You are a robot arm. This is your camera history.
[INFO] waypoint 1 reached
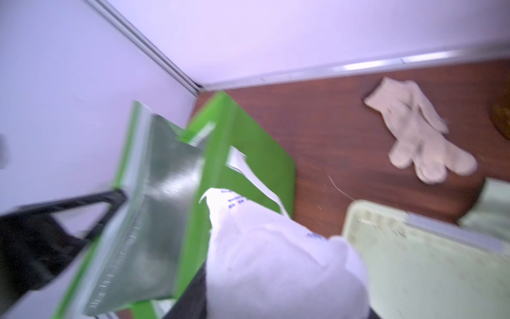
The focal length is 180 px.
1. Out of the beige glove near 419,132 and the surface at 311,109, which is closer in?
The beige glove near 419,132.
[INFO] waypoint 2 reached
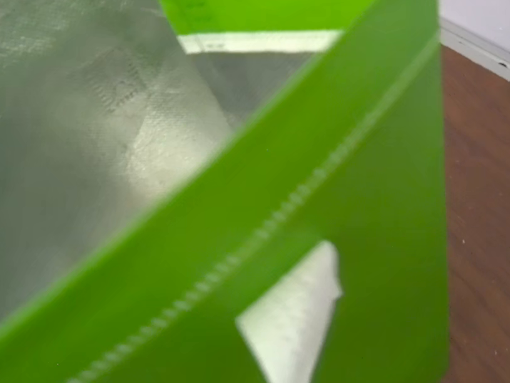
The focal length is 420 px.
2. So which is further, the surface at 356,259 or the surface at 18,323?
The surface at 356,259.
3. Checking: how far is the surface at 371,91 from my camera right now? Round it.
About 10 cm.
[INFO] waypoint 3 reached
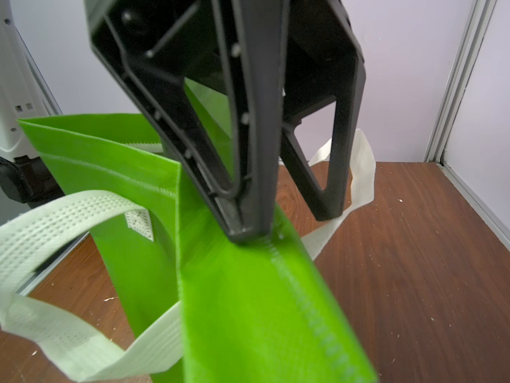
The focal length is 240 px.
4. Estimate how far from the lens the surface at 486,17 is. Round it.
About 41 cm.
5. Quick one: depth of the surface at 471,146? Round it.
About 45 cm.
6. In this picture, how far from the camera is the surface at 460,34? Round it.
About 46 cm.
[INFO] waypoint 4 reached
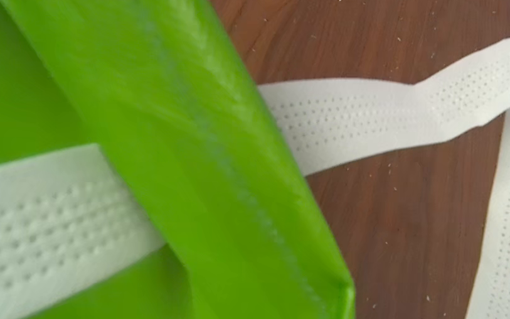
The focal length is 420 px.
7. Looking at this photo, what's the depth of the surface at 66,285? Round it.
About 8 cm.
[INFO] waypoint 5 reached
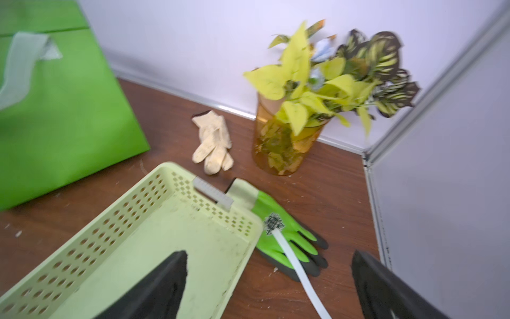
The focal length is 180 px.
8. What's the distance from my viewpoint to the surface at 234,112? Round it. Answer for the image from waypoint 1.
About 23 cm.
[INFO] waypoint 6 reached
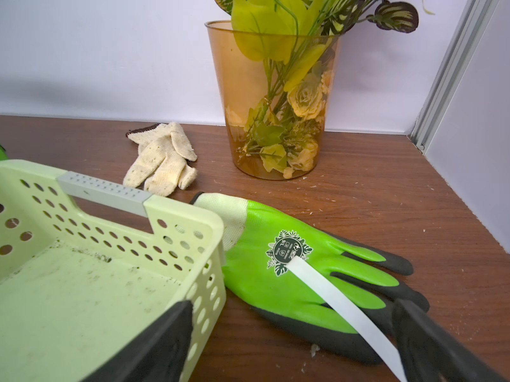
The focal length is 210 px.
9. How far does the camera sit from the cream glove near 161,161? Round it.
About 34 cm.
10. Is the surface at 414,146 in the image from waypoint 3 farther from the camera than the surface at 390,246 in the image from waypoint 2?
Yes.
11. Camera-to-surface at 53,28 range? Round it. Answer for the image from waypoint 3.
About 63 cm.
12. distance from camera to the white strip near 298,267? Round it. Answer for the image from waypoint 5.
About 33 cm.
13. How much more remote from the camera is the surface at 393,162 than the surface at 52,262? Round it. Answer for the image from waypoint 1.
About 15 cm.
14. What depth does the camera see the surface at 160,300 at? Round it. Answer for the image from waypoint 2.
About 9 cm.
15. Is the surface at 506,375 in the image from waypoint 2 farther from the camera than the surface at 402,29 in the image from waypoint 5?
No.
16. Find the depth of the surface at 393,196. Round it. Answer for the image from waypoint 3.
About 48 cm.
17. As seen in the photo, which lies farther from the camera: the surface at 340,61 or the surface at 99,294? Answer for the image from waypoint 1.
The surface at 340,61.
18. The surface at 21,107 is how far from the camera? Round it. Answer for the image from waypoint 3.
About 37 cm.
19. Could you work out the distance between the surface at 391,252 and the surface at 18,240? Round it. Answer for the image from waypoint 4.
About 32 cm.
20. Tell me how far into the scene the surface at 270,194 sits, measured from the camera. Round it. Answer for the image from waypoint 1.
About 25 cm.
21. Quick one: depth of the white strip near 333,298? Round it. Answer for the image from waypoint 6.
About 16 cm.
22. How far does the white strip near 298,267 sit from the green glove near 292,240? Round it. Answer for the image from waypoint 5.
About 5 cm.
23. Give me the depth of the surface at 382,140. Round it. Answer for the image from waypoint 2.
About 11 cm.
